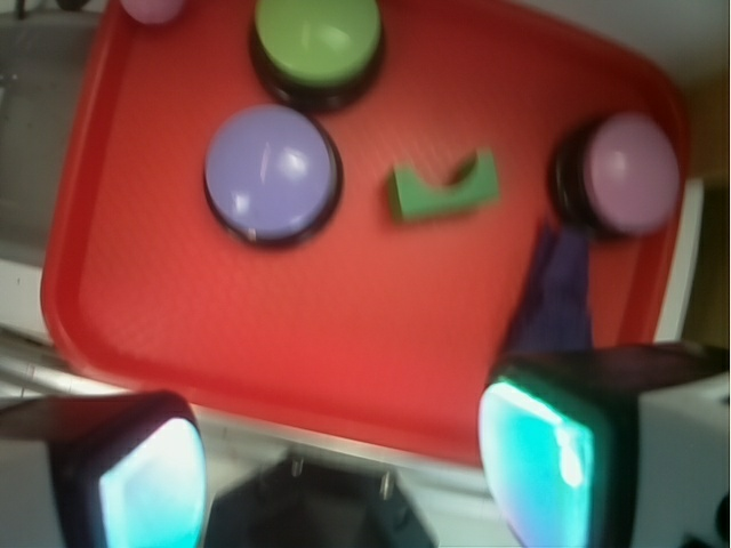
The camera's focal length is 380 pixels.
1. distance camera the spot at pixel <465, 230>
I need it in cm.
26.8 cm.
2. distance camera the spot at pixel <81, 363>
I need it in cm.
24.6 cm.
3. distance camera the spot at pixel <364, 166>
I need it in cm.
26.2 cm.
4. distance camera the spot at pixel <230, 362>
I need it in cm.
26.2 cm.
5. distance camera the spot at pixel <334, 145>
I need it in cm.
24.7 cm.
6. distance camera the spot at pixel <199, 259>
I need it in cm.
25.8 cm.
7. Can you tell how far the spot at pixel <395, 249> is from the camera in cm?
26.6 cm.
